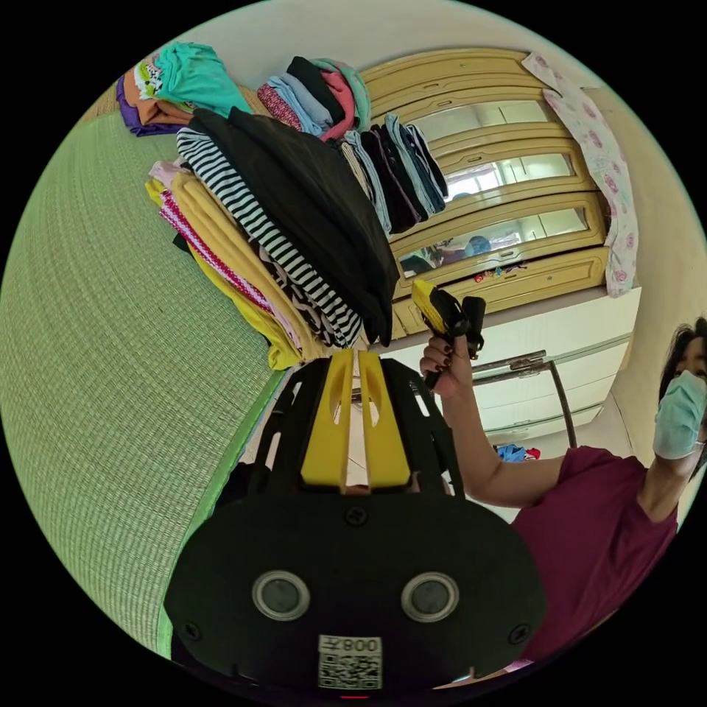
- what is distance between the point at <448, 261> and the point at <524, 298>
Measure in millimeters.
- The real-world distance between the point at <448, 261> and the point at <524, 298> is approximately 925 mm.
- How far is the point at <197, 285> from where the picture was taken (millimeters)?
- The point at <197, 285> has a depth from the camera of 333 mm.
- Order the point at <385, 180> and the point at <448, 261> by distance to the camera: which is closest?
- Measured from the camera, the closer of the point at <385, 180> and the point at <448, 261> is the point at <385, 180>.
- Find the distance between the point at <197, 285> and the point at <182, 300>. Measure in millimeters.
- A string stretched from the point at <197, 285> to the point at <182, 300> would measure 50 mm.
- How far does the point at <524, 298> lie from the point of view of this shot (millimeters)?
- The distance from the camera to the point at <524, 298> comes out to 1708 mm.
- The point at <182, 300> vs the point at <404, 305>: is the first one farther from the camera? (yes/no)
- No
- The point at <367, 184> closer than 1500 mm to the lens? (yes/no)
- Yes
